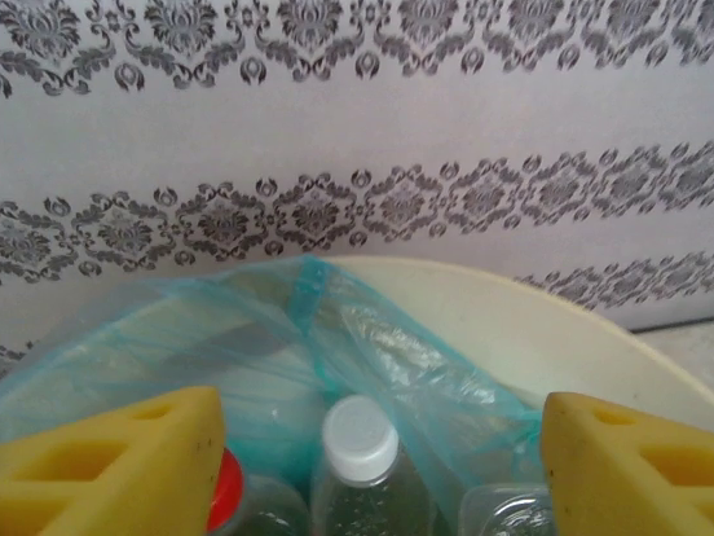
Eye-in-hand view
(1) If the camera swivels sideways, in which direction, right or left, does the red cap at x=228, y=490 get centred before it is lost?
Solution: left
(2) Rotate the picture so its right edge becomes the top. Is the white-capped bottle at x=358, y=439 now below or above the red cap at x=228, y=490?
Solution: above
